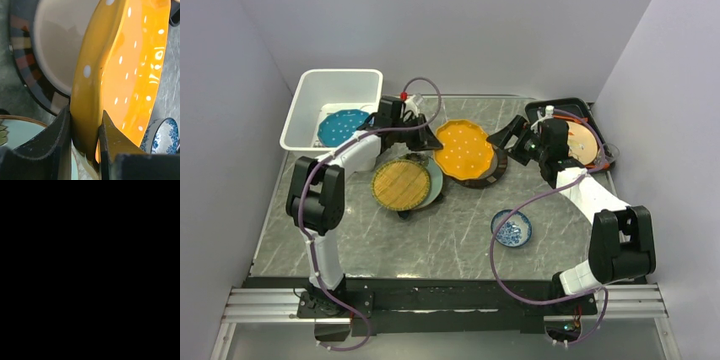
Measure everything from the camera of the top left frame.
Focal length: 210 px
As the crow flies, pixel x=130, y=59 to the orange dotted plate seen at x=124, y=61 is 0.015 metres.
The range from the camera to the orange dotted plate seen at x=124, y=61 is 0.206 metres.
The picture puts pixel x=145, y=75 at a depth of 0.260 metres.
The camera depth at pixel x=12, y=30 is 0.198 metres.
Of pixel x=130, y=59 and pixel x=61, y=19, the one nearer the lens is pixel x=130, y=59.
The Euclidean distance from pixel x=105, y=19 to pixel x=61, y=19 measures 0.152 metres.
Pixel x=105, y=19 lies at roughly 0.116 metres from the camera.
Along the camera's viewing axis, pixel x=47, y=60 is 0.243 metres out.
